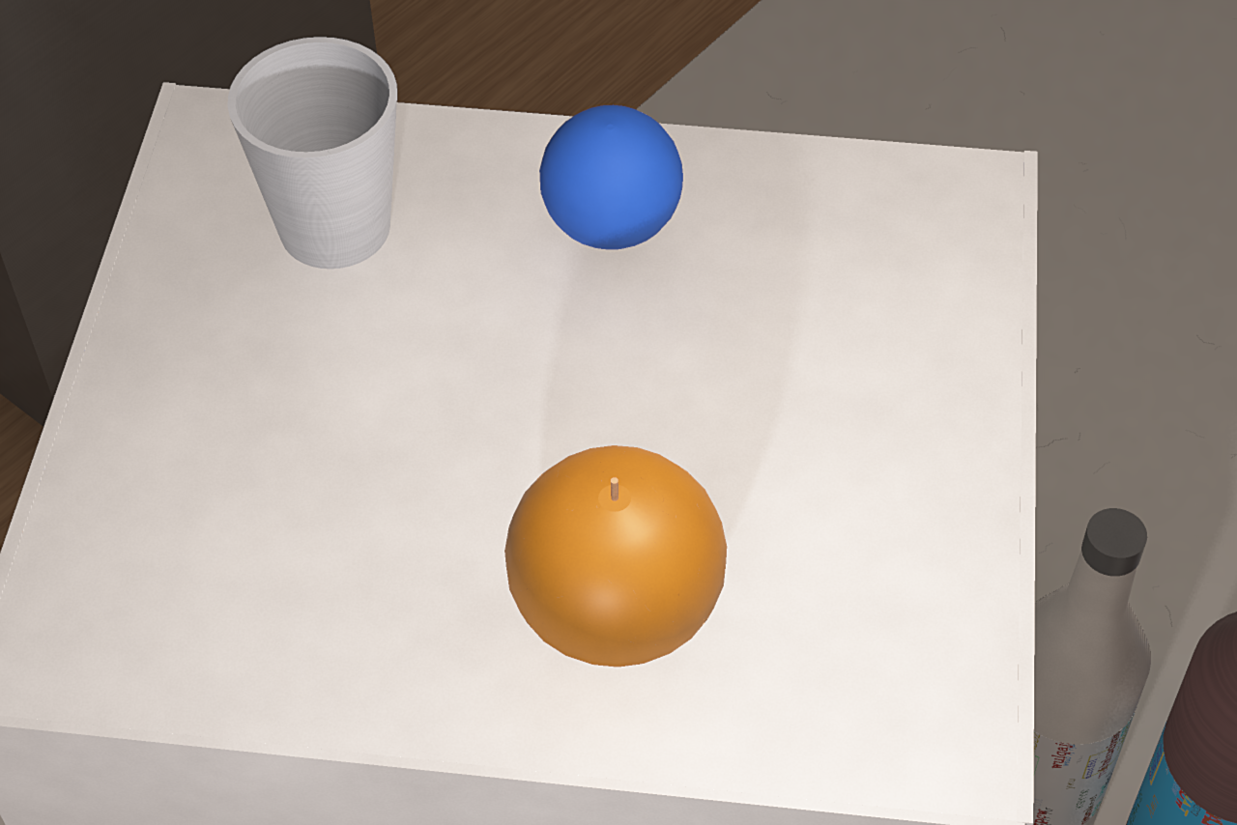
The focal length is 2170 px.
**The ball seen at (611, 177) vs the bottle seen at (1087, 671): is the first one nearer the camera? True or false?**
True

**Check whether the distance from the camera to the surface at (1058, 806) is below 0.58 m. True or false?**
False

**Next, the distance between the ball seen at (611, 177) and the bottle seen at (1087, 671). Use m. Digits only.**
0.45

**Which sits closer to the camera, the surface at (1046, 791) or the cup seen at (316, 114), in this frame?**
cup seen at (316, 114)

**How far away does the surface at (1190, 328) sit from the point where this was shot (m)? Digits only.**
1.55

